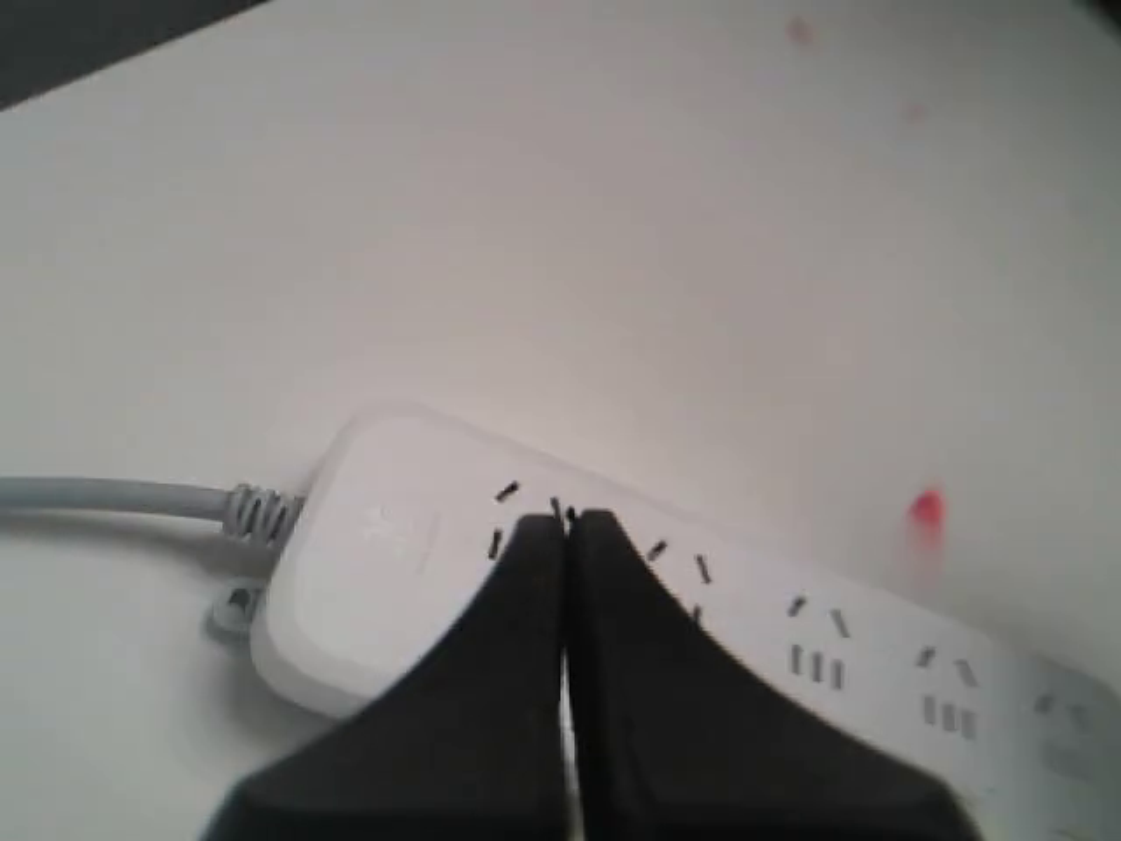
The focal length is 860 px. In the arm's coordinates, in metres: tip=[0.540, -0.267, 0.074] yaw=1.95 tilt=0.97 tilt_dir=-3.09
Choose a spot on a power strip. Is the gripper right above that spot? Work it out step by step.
Power strip: at (387, 545)
Spot straight below the gripper: (355, 738)
Error right in the picture ≈ -0.003 m
Error up in the picture ≈ 0.040 m
Picture right, in the arm's axes = (cos(yaw), sin(yaw)) = (cos(1.95), sin(1.95)) = (-0.370, 0.929)
Picture up, in the arm's axes = (-sin(yaw), cos(yaw)) = (-0.929, -0.370)
Move = error right × picture right + error up × picture up = -0.003 × (-0.370, 0.929) + 0.040 × (-0.929, -0.370) = (-0.036, -0.018) m
Target = tip + move = (0.540, -0.267) + (-0.036, -0.018) = (0.504, -0.285) m
Distance to move = √((-0.036)² + (-0.018)²) = 0.040 m
Lined up (within 0.02 m)? 0.040 ≥ 0.02, so no
